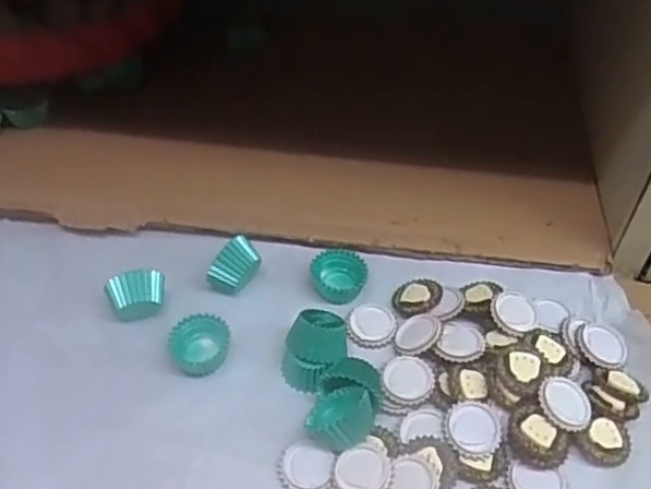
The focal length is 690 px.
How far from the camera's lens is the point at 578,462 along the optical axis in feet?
1.097

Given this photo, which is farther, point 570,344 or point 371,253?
point 371,253

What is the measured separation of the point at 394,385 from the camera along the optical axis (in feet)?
1.171

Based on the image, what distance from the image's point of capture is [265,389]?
367 mm

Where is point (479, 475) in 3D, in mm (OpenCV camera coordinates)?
(73, 110, 330)

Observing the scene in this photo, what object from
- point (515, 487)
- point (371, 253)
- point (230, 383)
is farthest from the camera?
point (371, 253)

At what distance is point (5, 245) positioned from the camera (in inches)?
16.94

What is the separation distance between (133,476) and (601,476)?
22.3 cm

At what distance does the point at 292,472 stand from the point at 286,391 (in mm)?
47

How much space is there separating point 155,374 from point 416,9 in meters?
0.512

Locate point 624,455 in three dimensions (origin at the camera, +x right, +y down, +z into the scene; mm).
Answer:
(145, 102, 335)

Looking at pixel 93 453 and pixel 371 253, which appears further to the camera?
pixel 371 253

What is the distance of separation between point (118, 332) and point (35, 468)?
0.085 meters

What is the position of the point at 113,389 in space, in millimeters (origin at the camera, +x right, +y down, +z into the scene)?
(-111, 76, 363)

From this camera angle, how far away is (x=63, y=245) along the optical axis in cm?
43.3

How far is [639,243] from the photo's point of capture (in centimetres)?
40.8

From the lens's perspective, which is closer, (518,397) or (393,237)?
(518,397)

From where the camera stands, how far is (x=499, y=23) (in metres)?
0.736

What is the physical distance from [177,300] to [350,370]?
11.5cm

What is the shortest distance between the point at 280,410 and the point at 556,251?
19.5 cm

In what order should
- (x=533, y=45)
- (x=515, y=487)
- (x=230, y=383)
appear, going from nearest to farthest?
(x=515, y=487), (x=230, y=383), (x=533, y=45)

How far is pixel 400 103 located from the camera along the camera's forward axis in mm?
733

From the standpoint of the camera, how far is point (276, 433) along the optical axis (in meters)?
0.347
